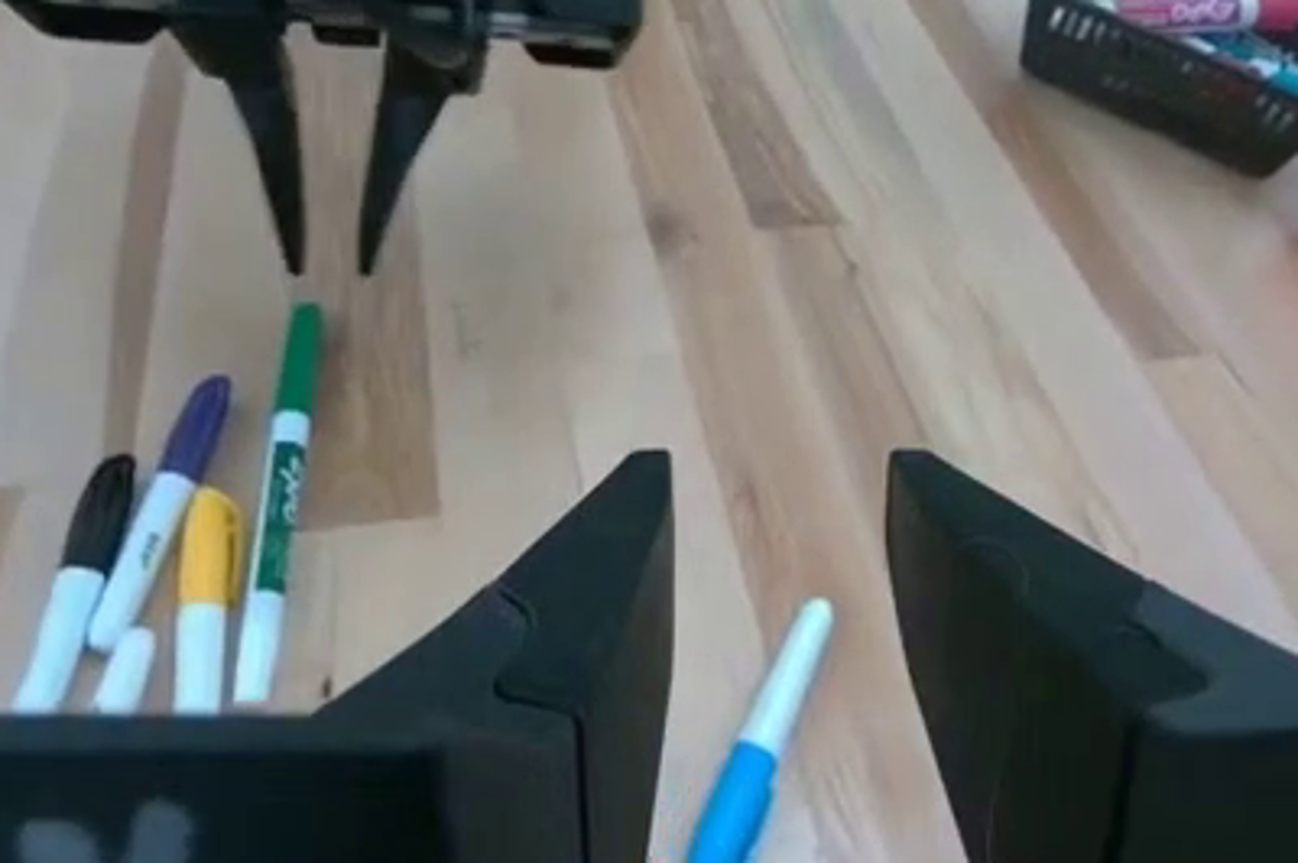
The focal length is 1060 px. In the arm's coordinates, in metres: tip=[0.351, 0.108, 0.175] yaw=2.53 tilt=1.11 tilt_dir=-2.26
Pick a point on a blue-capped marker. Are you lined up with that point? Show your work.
Blue-capped marker: at (760, 725)
Going straight down, the gripper lands: below the picture
Error right in the picture ≈ 0.039 m
Error up in the picture ≈ 0.046 m
Picture right, in the arm's axes = (cos(yaw), sin(yaw)) = (cos(2.53), sin(2.53)) = (-0.819, 0.574)
Picture up, in the arm's axes = (-sin(yaw), cos(yaw)) = (-0.574, -0.819)
Move = error right · picture right + error up · picture up = 0.039 · (-0.819, 0.574) + 0.046 · (-0.574, -0.819) = (-0.058, -0.015) m
Target = tip + move = (0.351, 0.108) + (-0.058, -0.015) = (0.293, 0.093) m
Length of the move = √((-0.058)² + (-0.015)²) = 0.060 m
Lined up (within 0.02 m)? 0.060 ≥ 0.02, so no
